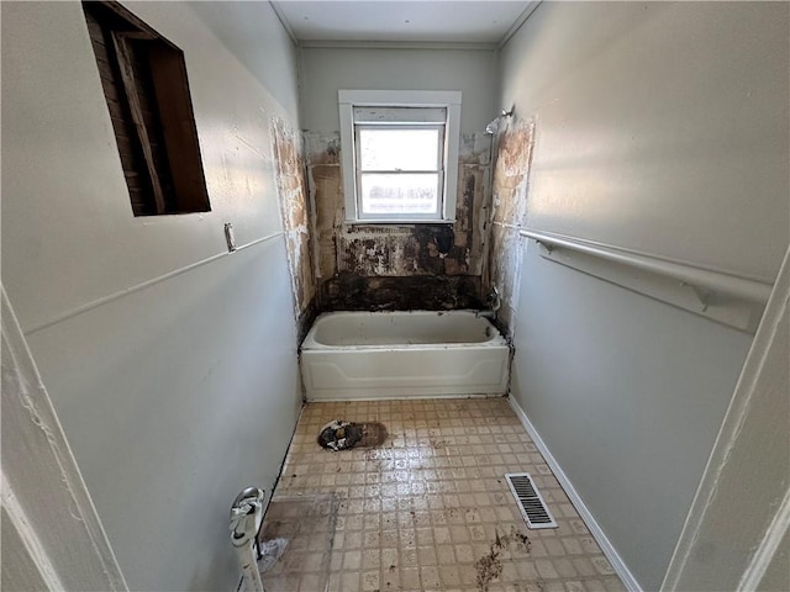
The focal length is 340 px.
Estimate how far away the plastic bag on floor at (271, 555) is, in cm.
138.2
